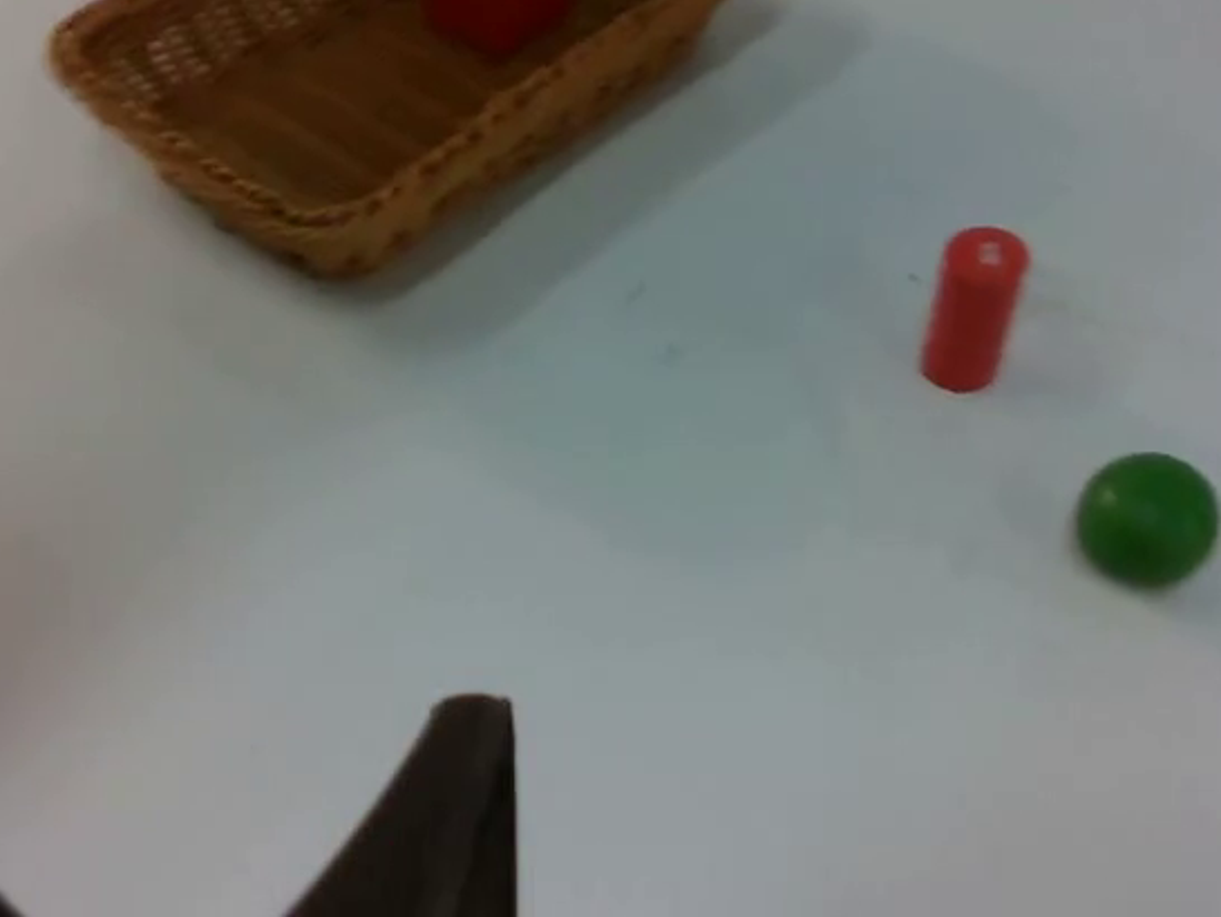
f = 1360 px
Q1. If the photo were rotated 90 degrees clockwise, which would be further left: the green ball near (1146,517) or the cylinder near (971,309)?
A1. the green ball

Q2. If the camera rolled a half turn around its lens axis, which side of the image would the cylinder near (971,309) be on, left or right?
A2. left

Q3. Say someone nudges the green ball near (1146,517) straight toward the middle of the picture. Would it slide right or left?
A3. left

